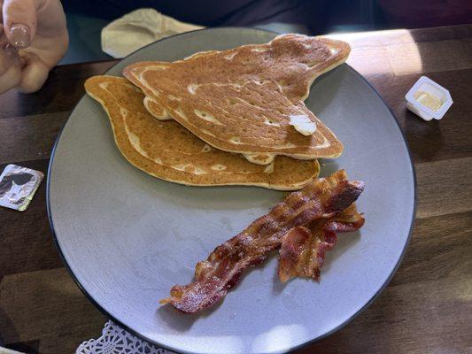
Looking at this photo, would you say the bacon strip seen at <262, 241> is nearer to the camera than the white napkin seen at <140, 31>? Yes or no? yes
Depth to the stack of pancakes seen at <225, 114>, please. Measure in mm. roughly 445 millimeters
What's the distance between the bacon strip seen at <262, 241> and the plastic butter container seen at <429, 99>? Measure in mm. roughly 177 millimeters
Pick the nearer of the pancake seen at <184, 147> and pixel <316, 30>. the pancake seen at <184, 147>
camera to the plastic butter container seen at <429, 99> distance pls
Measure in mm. roughly 470 millimeters
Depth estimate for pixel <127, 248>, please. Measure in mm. roughly 399 millimeters
